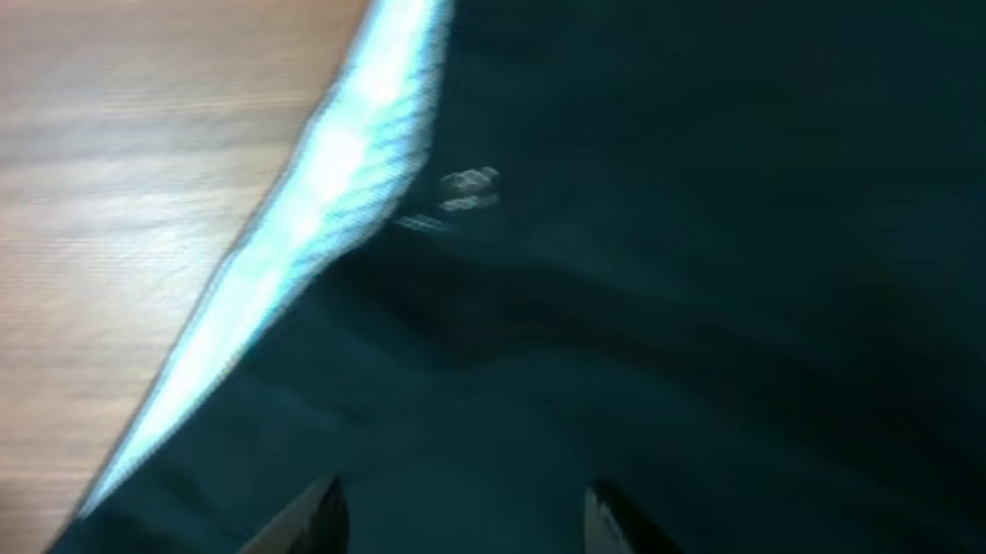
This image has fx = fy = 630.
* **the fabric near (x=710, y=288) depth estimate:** 229 mm
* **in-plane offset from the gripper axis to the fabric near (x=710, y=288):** Right: 89 mm / down: 29 mm
